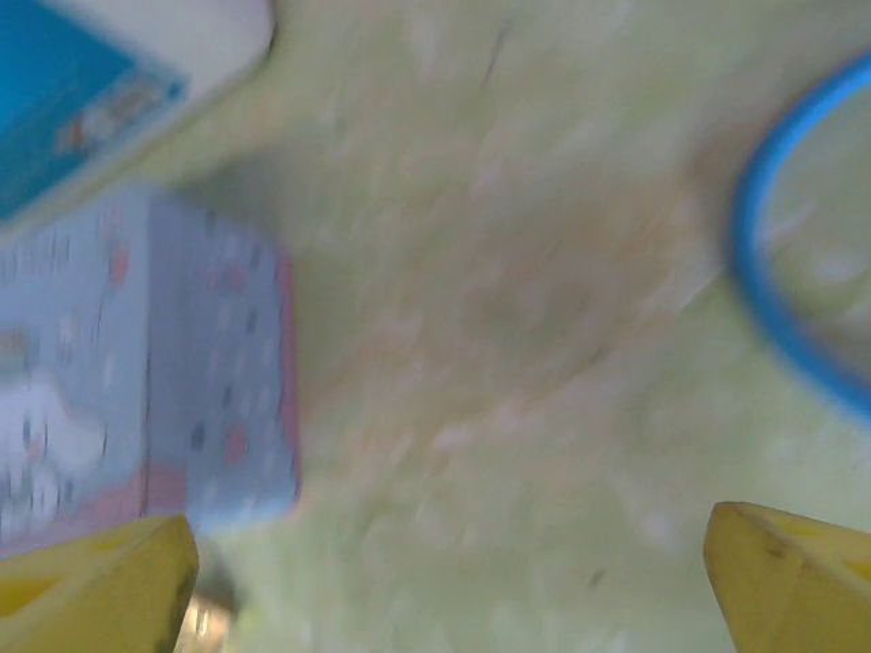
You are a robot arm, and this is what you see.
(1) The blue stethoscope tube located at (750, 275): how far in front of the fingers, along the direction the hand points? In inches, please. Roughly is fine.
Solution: 3
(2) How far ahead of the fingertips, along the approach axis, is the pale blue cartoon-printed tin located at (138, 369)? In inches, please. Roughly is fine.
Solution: 3
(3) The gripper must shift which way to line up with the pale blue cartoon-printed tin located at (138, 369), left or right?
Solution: left
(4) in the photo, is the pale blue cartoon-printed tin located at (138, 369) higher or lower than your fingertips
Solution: higher
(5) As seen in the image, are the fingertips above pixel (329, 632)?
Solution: yes
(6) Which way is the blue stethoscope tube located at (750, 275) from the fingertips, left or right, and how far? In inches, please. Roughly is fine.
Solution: right 4
